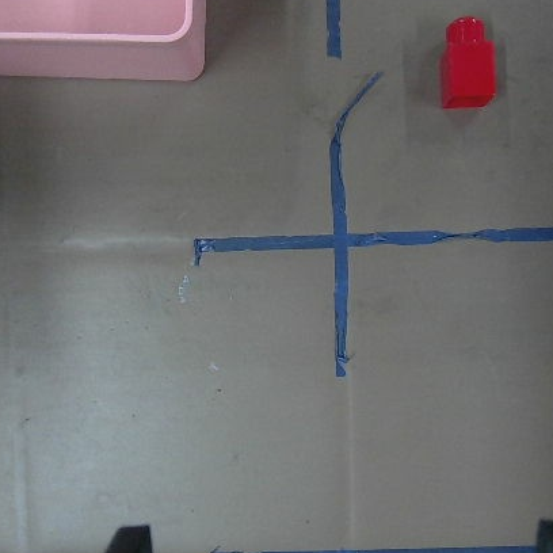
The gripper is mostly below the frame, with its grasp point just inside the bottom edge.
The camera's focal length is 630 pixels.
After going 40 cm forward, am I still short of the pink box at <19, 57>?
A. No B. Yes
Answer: A
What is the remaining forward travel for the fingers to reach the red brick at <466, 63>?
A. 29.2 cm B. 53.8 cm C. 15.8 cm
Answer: A
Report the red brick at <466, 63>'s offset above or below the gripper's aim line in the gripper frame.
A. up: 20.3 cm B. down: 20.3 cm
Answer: A
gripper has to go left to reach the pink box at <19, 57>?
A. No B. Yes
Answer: B
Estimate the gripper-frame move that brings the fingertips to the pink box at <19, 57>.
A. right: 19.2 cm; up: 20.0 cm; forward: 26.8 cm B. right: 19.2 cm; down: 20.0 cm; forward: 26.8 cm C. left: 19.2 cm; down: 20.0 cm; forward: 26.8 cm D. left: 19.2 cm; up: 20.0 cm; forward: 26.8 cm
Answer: D
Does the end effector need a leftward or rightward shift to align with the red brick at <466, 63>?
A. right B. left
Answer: A
